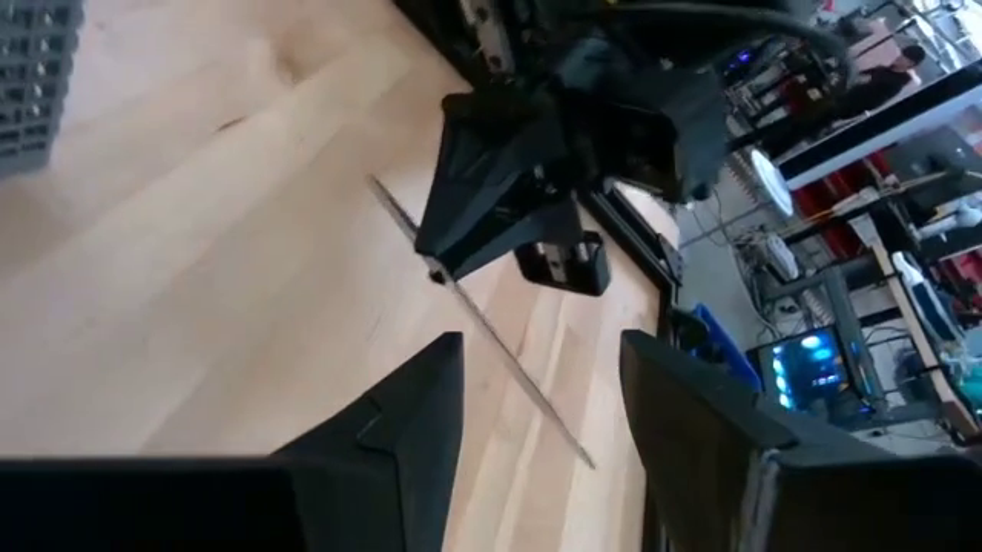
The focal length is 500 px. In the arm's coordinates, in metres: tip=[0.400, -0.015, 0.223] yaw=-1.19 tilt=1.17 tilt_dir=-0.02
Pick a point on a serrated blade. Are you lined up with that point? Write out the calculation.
Serrated blade: pixel (571, 437)
Spot straight below the gripper: (203, 516)
Gap right in the picture ≈ 0.280 m
Gap up in the picture ≈ 0.102 m
Picture right, in the arm's axes = (cos(yaw), sin(yaw)) = (cos(-1.19), sin(-1.19)) = (0.372, -0.928)
Picture up, in the arm's axes = (-sin(yaw), cos(yaw)) = (0.928, 0.372)
Move = gap right * picture right + gap up * picture up = 0.280 * (0.372, -0.928) + 0.102 * (0.928, 0.372) = (0.199, -0.222) m
Target = tip + move = (0.400, -0.015) + (0.199, -0.222) = (0.599, -0.237) m
Length of the move = sqrt(0.199^2 + (-0.222)^2) = 0.298 m
Lined up (within 0.02 m)? 0.298 >= 0.02, so no
